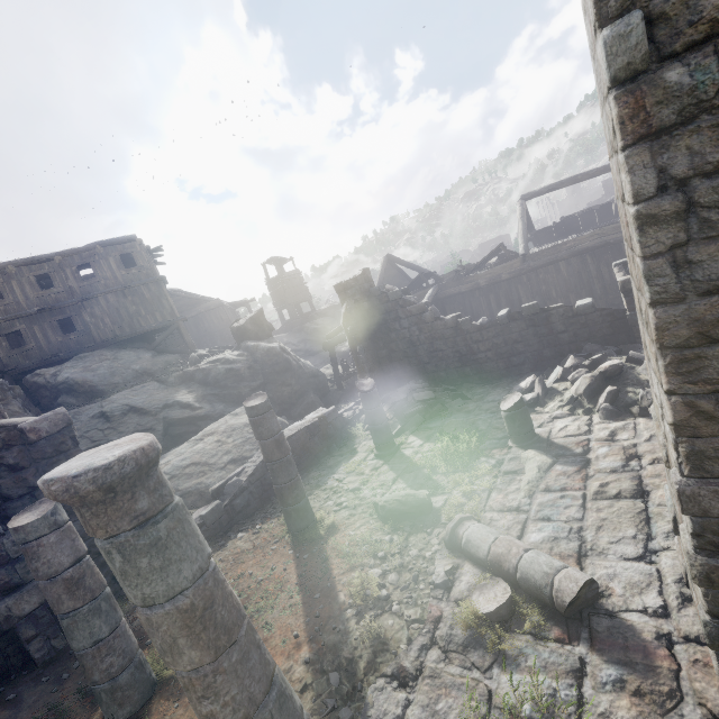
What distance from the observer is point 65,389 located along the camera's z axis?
60.5 ft

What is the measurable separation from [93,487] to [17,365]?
90.9 feet

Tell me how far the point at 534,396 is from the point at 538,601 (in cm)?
639

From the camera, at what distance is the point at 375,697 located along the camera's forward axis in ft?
13.7

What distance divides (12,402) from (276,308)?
33356 mm

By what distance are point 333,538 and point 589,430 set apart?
5.96 m

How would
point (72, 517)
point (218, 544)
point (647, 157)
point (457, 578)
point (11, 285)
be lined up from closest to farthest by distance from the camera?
point (647, 157), point (457, 578), point (72, 517), point (218, 544), point (11, 285)

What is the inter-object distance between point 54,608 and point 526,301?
18975 millimetres

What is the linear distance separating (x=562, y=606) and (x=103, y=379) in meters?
22.2

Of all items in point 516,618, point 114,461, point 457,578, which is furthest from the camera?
point 457,578

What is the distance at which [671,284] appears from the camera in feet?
8.10

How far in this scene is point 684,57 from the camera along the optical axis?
207 cm

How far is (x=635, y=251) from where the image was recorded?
267cm

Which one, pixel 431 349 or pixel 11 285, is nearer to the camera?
pixel 431 349

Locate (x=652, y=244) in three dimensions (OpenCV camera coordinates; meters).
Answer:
(1.99, -0.78, 2.45)

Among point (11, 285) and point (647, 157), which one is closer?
point (647, 157)

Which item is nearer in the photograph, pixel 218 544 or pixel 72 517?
pixel 72 517

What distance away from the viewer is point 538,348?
12.5 m

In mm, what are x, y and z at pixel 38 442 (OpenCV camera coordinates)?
(-5747, 1480, 6441)

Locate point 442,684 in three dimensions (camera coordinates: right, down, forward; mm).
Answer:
(933, 3675, 4062)

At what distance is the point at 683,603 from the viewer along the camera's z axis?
398cm

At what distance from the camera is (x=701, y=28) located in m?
2.00

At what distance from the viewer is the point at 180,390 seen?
1775 cm
